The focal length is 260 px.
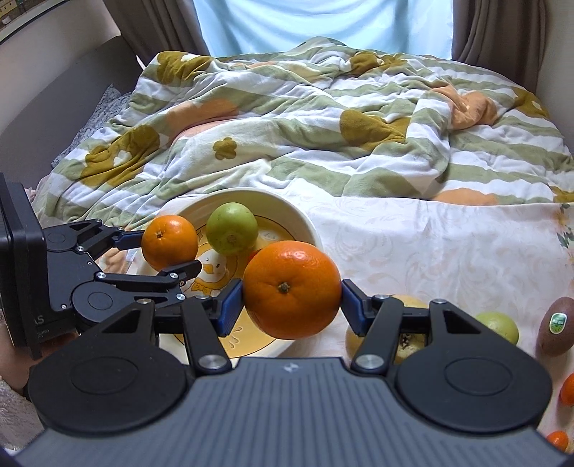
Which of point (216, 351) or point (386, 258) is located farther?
point (386, 258)

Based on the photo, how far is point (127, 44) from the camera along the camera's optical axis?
1.047 m

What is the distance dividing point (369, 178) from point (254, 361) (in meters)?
0.446

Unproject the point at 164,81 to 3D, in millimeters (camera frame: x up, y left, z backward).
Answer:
(528, 473, -833)

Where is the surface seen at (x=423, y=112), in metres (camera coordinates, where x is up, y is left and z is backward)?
(0.265, -0.328, -0.556)

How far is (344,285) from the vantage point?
0.126 metres

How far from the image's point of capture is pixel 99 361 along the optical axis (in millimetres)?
47

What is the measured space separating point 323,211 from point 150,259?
7.34 inches

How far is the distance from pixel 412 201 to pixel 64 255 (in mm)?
351

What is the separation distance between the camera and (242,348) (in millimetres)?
213

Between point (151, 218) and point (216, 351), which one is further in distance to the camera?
point (151, 218)

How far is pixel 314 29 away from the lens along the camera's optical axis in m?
1.080

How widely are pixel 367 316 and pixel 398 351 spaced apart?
0.274 feet

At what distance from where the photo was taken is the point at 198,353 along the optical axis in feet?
0.199

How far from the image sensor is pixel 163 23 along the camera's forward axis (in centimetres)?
95.4

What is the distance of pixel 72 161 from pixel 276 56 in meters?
0.905

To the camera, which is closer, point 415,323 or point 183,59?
point 415,323

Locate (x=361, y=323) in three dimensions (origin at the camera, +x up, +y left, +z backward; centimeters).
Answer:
(-3.9, -2.7, -9.4)

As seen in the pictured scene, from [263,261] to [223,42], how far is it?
5.028ft

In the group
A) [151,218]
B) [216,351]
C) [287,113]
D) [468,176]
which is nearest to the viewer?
[216,351]

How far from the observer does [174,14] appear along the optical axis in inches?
36.38

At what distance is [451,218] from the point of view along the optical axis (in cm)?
25.7

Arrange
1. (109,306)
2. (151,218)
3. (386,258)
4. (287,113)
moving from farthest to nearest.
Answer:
1. (287,113)
2. (151,218)
3. (386,258)
4. (109,306)
